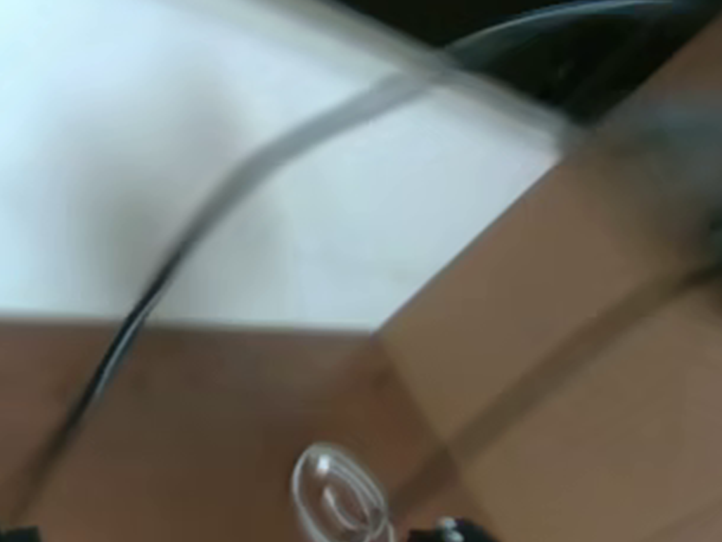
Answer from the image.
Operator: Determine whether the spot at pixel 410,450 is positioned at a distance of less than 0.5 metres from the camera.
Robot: Nope.
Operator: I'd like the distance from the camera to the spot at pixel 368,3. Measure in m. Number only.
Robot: 0.741
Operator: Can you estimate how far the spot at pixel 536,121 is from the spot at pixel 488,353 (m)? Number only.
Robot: 0.306
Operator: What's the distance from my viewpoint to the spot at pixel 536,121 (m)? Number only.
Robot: 0.966
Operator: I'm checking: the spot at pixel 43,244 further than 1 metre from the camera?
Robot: Nope.
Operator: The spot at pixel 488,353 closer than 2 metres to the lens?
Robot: Yep.
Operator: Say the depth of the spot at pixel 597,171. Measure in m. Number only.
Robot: 1.004
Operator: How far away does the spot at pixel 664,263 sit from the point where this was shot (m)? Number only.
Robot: 0.947
